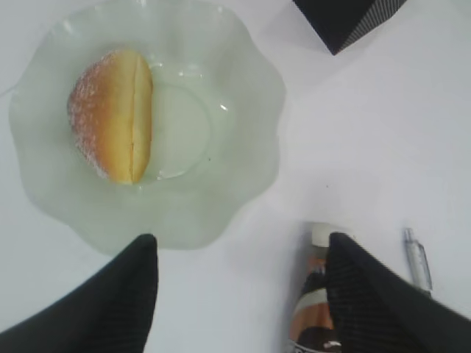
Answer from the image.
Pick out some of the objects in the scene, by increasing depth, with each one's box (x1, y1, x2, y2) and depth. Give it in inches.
bread bun: [68, 50, 153, 184], 11.2 in
brown bottle: [286, 246, 341, 353], 11.2 in
black box: [294, 0, 406, 54], 12.0 in
silver pen: [404, 228, 433, 295], 13.0 in
pale green scalloped bowl: [10, 0, 286, 254], 13.6 in

